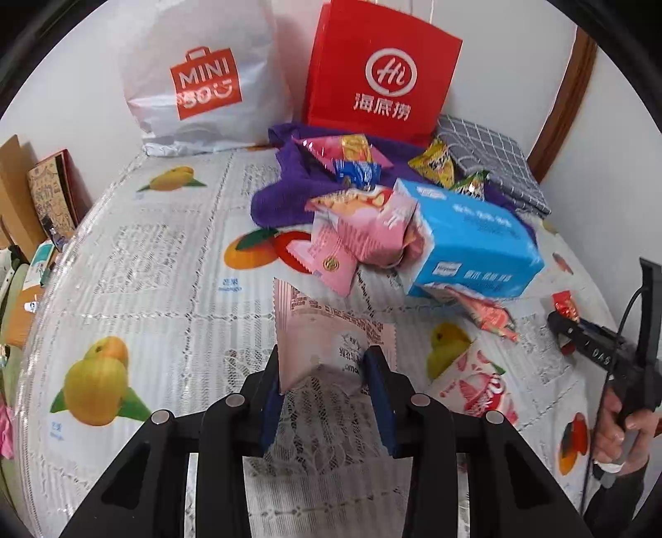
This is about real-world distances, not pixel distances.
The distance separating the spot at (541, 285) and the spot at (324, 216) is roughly 29.8 cm.
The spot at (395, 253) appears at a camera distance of 14.5 cm.
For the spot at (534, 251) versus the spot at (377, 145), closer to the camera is the spot at (534, 251).
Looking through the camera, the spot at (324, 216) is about 20.1 cm away.
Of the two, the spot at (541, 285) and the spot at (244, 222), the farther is the spot at (541, 285).
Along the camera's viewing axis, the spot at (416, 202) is 16.2 cm out.
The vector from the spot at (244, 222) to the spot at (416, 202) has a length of 14.5 cm.
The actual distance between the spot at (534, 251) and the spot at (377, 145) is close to 28.7 cm.
